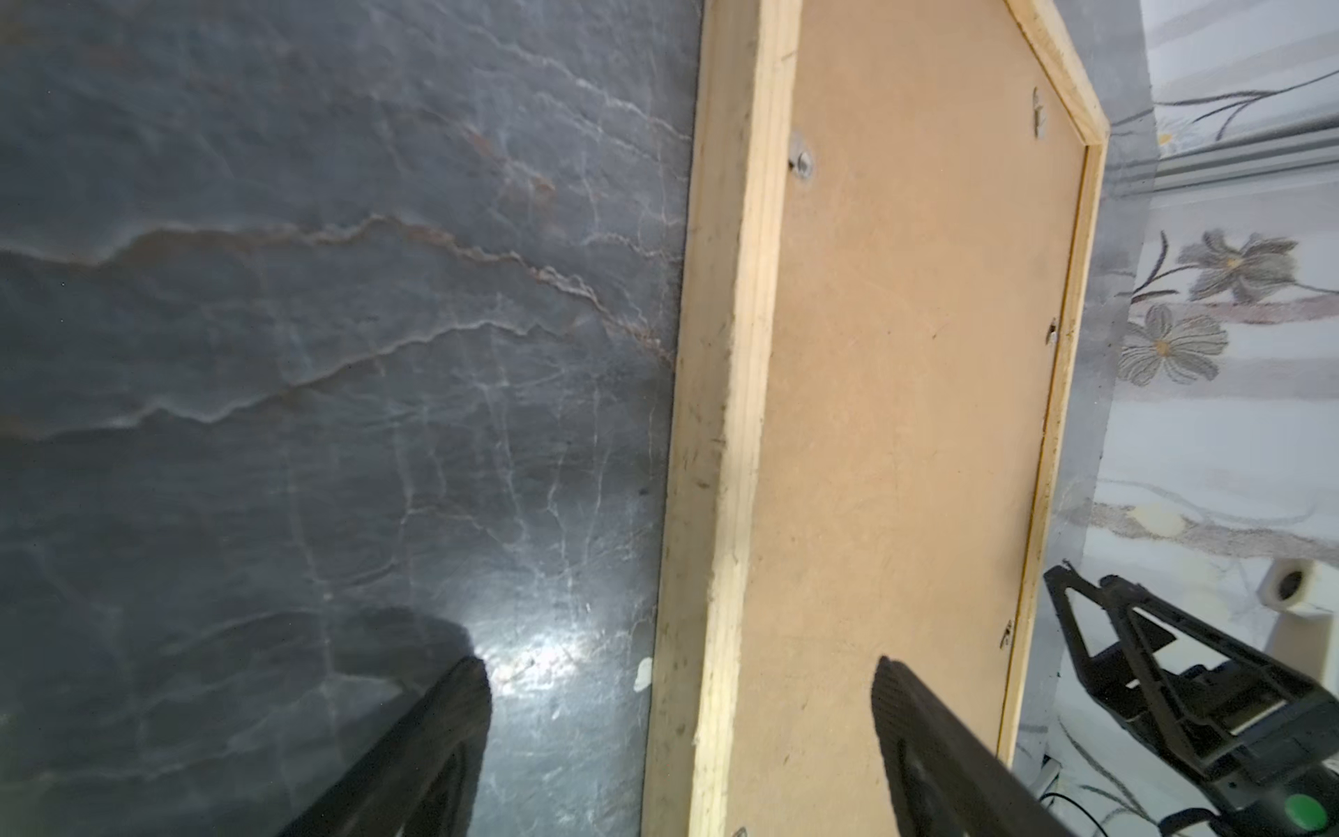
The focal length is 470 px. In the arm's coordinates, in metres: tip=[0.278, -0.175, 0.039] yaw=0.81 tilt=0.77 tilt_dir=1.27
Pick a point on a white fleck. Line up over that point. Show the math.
White fleck: pixel (643, 674)
Spot straight below the gripper: (601, 619)
Gap right in the picture ≈ 0.012 m
Gap up in the picture ≈ -0.020 m
Picture right, in the arm's axes = (cos(yaw), sin(yaw)) = (cos(0.81), sin(0.81)) = (0.689, 0.724)
Picture up, in the arm's axes = (-sin(yaw), cos(yaw)) = (-0.724, 0.689)
Move = gap right · picture right + gap up · picture up = 0.012 · (0.689, 0.724) + (-0.020) · (-0.724, 0.689) = (0.023, -0.005) m
Goal = tip + move = (0.278, -0.175) + (0.023, -0.005) = (0.301, -0.180) m
Distance to move = √(0.023² + (-0.005)²) = 0.024 m
Lined up before the move (within 0.02 m)? 0.024 ≥ 0.02, so no
